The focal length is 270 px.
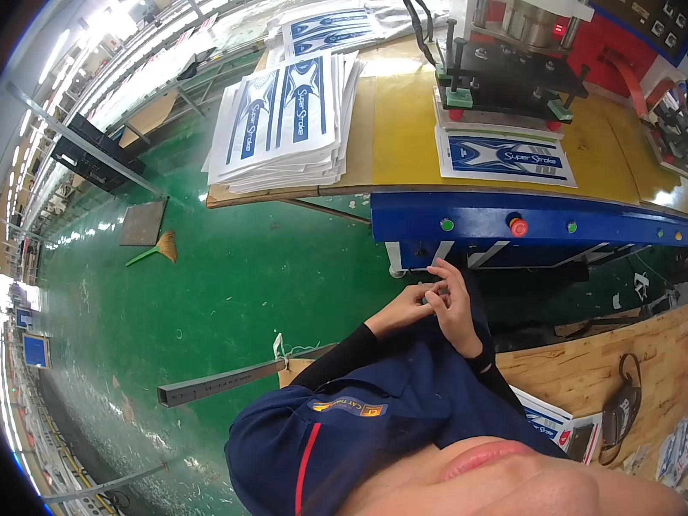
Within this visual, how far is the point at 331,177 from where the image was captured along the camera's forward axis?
491 millimetres

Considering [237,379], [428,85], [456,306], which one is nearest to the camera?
[456,306]

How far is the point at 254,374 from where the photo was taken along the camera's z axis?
1.811 feet

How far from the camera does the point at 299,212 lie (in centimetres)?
169.2

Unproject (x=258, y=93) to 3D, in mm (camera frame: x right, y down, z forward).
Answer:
(-200, -365, 487)

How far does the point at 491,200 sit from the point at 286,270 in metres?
1.322

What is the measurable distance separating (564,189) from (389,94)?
1.515 ft

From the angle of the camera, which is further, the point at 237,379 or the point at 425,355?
the point at 237,379

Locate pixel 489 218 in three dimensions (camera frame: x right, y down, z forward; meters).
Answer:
(0.295, -0.083, 0.476)

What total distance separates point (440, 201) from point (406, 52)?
0.493 m

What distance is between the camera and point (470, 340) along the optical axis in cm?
37.5

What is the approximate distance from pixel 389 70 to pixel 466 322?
89.4 cm

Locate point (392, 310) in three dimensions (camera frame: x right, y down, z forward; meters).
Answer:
(0.083, 0.090, 0.445)

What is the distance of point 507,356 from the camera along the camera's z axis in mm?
586

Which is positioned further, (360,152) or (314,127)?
(360,152)

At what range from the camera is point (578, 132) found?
409 millimetres

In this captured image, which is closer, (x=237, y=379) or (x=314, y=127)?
(x=314, y=127)

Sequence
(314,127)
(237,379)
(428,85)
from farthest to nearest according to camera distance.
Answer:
1. (428,85)
2. (237,379)
3. (314,127)

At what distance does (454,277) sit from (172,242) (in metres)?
2.207

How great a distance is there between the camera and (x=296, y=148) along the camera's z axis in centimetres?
41.9

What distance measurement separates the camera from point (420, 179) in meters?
0.475

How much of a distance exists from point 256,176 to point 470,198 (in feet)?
1.343

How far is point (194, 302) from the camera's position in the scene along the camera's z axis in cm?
172.1
